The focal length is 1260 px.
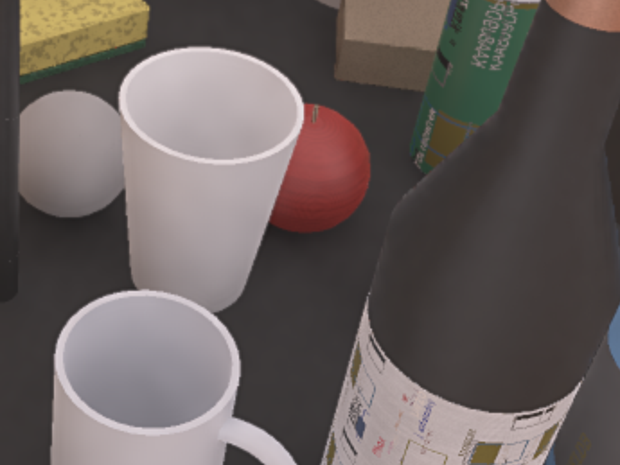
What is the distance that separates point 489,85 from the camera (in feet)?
2.213

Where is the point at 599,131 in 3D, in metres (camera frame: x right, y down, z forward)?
(0.082, -0.029, 0.372)

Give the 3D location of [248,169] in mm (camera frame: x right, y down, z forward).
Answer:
(-27, -27, 550)

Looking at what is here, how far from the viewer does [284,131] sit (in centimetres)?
59.4

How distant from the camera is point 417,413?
430mm

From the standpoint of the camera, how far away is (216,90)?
0.613 meters

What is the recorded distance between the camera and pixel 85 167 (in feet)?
2.033

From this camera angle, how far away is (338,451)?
481 millimetres

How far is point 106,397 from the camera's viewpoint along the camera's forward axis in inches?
21.58

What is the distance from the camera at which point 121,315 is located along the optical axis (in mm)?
513
